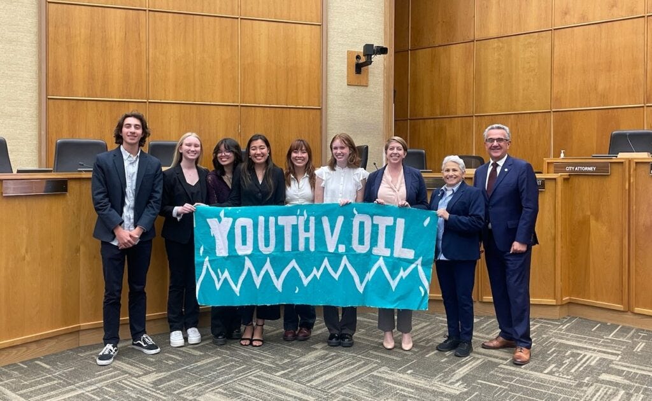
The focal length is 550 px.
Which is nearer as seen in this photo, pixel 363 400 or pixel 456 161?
pixel 363 400

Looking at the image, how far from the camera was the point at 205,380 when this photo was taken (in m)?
2.86

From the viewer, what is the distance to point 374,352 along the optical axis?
3352 mm

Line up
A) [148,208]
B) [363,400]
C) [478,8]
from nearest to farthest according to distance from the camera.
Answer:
[363,400] < [148,208] < [478,8]

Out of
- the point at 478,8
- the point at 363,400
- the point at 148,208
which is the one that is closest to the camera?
the point at 363,400

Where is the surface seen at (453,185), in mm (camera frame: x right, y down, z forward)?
(762, -90, 3301)

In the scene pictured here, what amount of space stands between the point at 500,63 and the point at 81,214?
242 inches

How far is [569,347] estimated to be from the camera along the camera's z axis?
349 centimetres

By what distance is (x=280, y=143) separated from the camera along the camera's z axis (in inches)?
250

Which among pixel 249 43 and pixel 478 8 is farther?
pixel 478 8

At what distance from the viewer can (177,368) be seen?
305cm

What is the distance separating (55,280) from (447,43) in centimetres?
668

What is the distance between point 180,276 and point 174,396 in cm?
97

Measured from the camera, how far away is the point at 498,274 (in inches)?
132

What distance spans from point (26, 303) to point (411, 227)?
90.4 inches

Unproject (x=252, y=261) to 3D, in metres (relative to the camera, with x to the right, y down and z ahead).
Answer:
(-0.46, 0.38, 3.44)

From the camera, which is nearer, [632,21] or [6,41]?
[6,41]

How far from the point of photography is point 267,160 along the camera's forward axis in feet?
11.3

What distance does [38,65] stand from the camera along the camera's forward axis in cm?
539

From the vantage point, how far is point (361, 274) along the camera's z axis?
343 cm

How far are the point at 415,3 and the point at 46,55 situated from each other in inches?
219

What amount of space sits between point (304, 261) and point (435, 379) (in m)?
1.07

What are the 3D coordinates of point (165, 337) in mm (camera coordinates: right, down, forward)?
(-1073, 916, 3672)
